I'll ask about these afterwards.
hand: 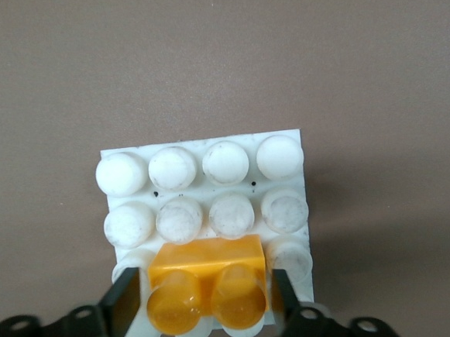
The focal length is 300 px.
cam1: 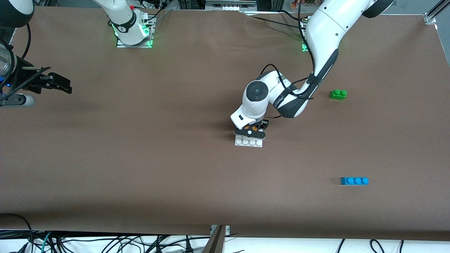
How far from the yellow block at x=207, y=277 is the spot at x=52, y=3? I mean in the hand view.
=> 7.5 in
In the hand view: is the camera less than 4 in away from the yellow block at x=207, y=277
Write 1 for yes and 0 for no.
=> 0
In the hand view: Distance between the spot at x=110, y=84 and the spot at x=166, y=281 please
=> 4.9 in
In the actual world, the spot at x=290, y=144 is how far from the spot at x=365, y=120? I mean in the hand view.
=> 2.2 in
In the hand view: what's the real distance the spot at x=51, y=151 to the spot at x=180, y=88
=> 3.7 in
